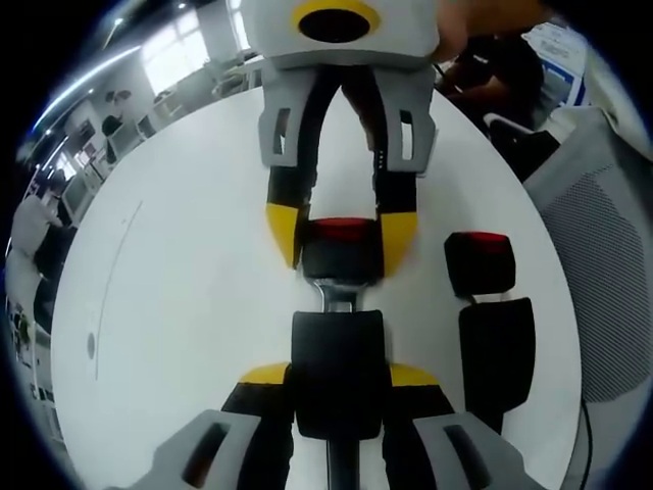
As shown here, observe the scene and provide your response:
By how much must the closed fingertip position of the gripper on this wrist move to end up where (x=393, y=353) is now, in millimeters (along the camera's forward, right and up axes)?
(11, 33, -2)

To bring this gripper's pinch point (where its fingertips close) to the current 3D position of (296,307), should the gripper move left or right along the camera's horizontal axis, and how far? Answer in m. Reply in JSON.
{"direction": "left", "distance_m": 0.031}

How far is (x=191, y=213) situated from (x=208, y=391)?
0.190 meters

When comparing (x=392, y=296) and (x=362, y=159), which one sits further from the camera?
(x=362, y=159)

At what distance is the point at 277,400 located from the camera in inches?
2.81

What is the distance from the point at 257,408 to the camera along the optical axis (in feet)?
0.208

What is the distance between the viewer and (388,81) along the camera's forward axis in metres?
0.080

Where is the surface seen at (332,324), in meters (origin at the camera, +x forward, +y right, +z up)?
(0.106, -0.002, -0.032)

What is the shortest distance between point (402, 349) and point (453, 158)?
22.3 centimetres

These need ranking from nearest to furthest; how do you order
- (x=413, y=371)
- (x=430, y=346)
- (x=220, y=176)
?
1. (x=413, y=371)
2. (x=430, y=346)
3. (x=220, y=176)

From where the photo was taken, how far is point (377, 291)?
5.81 inches

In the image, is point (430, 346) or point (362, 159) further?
point (362, 159)

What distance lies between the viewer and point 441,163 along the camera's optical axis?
0.682 feet

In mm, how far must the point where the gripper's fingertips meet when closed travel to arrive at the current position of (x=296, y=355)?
30

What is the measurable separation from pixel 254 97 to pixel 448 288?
58.3 cm

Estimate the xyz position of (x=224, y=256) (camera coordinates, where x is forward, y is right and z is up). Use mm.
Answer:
(173, -98, 3)

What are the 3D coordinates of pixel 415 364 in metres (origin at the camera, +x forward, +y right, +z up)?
(0.122, 0.052, -0.068)

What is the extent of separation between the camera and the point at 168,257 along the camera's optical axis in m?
0.181

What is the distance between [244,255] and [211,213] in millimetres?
78

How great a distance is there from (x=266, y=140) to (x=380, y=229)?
8.7 centimetres

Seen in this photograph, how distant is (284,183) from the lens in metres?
0.119

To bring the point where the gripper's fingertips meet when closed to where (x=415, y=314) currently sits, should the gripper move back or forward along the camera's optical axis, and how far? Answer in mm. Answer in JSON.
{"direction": "forward", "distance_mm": 22}

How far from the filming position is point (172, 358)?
13.2cm

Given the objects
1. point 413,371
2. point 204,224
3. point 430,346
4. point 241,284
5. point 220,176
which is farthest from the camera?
point 220,176

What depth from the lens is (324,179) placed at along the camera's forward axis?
20.5 cm

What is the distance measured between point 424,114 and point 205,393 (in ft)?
0.760
